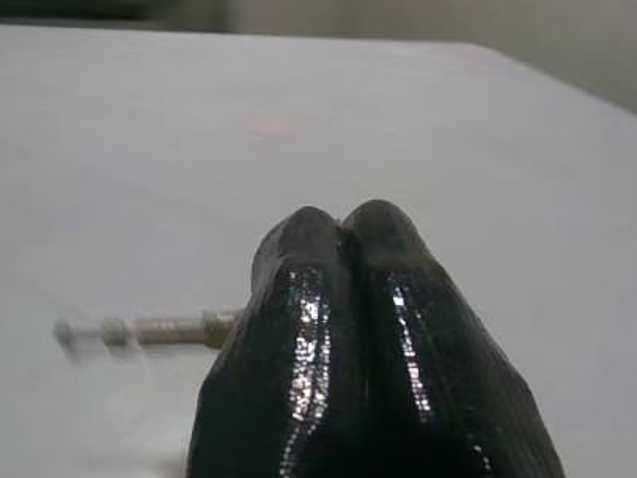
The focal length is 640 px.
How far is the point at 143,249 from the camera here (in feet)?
1.146

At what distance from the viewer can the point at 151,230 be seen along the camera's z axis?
0.369 metres

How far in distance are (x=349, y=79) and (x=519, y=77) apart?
0.218 m

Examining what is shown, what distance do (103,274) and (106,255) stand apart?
0.065ft

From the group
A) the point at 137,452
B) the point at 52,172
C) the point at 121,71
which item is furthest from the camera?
the point at 121,71

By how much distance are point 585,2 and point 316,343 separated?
0.981 meters

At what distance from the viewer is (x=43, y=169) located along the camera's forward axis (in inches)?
16.76

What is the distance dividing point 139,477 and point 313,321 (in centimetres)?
18.5

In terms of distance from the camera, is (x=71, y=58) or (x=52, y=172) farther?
(x=71, y=58)

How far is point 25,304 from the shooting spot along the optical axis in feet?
0.976

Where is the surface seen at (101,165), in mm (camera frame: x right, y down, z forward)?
(-153, -52, 439)

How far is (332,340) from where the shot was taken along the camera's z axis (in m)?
0.066

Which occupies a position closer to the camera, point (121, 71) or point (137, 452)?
point (137, 452)

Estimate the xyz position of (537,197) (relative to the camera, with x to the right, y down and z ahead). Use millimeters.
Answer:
(151, -30, 455)

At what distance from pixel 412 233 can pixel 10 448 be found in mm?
200

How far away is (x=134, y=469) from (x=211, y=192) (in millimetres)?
221

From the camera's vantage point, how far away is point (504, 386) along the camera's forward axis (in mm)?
65

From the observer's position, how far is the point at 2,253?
0.332 m

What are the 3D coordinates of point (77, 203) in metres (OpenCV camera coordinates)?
(-0.150, -0.022, 0.388)

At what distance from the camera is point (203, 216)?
0.388 m

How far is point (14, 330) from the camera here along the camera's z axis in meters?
0.280

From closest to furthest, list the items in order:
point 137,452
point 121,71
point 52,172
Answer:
point 137,452 → point 52,172 → point 121,71
